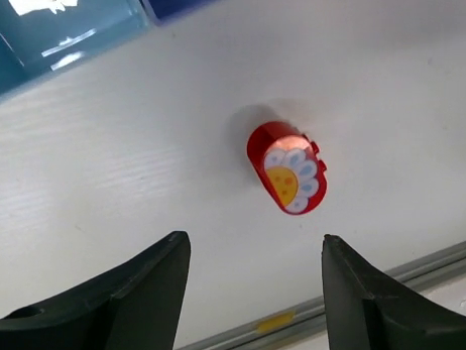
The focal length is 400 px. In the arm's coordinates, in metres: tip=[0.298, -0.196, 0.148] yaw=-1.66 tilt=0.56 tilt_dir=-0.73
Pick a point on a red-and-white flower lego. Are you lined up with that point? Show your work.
Red-and-white flower lego: pixel (287, 166)
Going straight down, the gripper lands at: (188, 141)
Offset right in the picture ≈ 0.059 m
Offset up in the picture ≈ -0.015 m
Picture right, in the arm's axes = (cos(yaw), sin(yaw)) = (cos(-1.66), sin(-1.66)) = (-0.089, -0.996)
Picture up, in the arm's axes = (-sin(yaw), cos(yaw)) = (0.996, -0.089)
Move = offset right * picture right + offset up * picture up = 0.059 * (-0.089, -0.996) + (-0.015) * (0.996, -0.089) = (-0.020, -0.057) m
Target = tip + move = (0.298, -0.196) + (-0.020, -0.057) = (0.278, -0.253) m
Distance to move = sqrt((-0.020)^2 + (-0.057)^2) = 0.060 m
Lined up (within 0.02 m)? 0.060 >= 0.02, so no
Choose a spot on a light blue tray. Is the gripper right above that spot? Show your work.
Light blue tray: pixel (34, 12)
Going straight down, the gripper lands at: (188, 141)
Offset right in the picture ≈ -0.074 m
Offset up in the picture ≈ 0.079 m
Picture right, in the arm's axes = (cos(yaw), sin(yaw)) = (cos(-1.66), sin(-1.66)) = (-0.089, -0.996)
Picture up, in the arm's axes = (-sin(yaw), cos(yaw)) = (0.996, -0.089)
Move = offset right * picture right + offset up * picture up = -0.074 * (-0.089, -0.996) + 0.079 * (0.996, -0.089) = (0.085, 0.067) m
Target = tip + move = (0.298, -0.196) + (0.085, 0.067) = (0.383, -0.129) m
Distance to move = sqrt(0.085^2 + 0.067^2) = 0.108 m
Lined up (within 0.02 m)? 0.108 >= 0.02, so no
